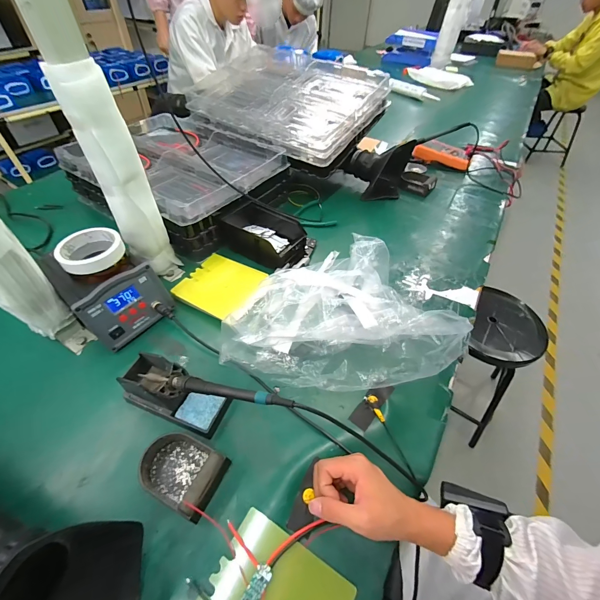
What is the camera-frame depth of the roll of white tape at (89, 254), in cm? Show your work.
Edge pixels: (57, 262), (122, 240)
True size across the view ≈ 11.2 cm
Size in pixels = √((122 − 57)² + (262 − 240)²) = 69 px
Focal length ≈ 300 px
Distance = focal length × true size ÷ size in pixels = 300 × 11.2 ÷ 69 = 48.7 cm
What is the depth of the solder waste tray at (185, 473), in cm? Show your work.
Edge pixels: (145, 452), (214, 493)
True size across the view ≈ 10.4 cm
Size in pixels = √((214 − 145)² + (493 − 452)²) = 80 px
Distance = focal length × true size ÷ size in pixels = 300 × 10.4 ÷ 80 = 39.0 cm
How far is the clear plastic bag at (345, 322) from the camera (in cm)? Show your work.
Edge pixels: (221, 325), (471, 325)
True size across the view ≈ 42.1 cm
Size in pixels = 471 − 221 = 250 px
Distance = focal length × true size ÷ size in pixels = 300 × 42.1 ÷ 250 = 50.5 cm
